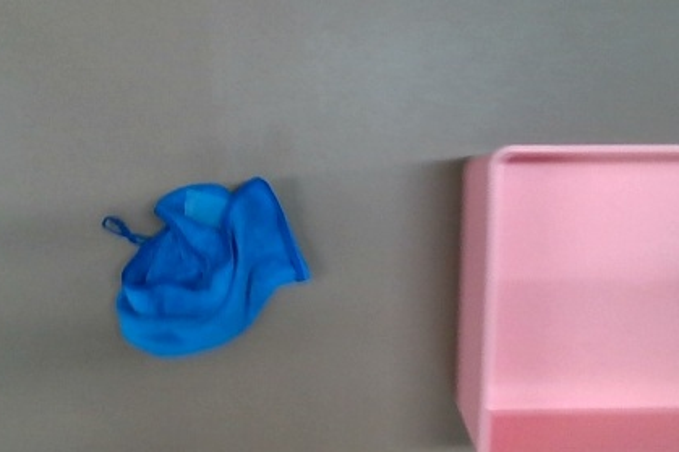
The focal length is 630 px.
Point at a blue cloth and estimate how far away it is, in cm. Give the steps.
Position in the image: (198, 279)
Edges: (116, 300), (291, 230)
Span in the image = √((291 − 116)² + (300 − 230)²) = 188 px
Real span ≈ 15.2 cm
Distance = focal length × real span / span in the image = 630 × 15.2 / 188 = 50.9 cm
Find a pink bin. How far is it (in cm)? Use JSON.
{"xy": [634, 310], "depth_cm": 52.5}
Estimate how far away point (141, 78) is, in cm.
49.9
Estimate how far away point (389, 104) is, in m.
0.501
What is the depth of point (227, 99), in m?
0.502
